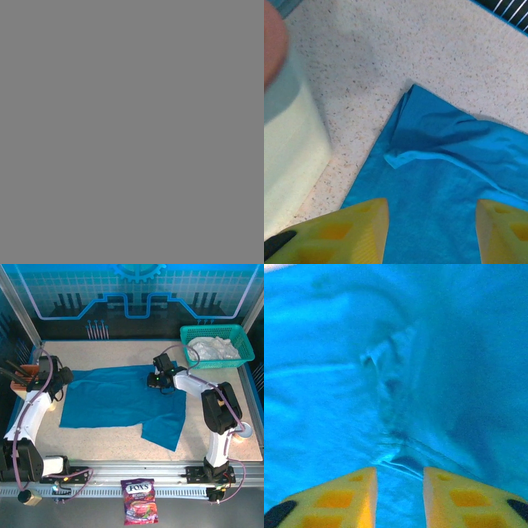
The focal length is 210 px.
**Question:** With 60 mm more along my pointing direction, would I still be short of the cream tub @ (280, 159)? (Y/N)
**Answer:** N

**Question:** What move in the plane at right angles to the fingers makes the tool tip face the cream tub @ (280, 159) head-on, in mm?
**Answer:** left: 84 / up: 6

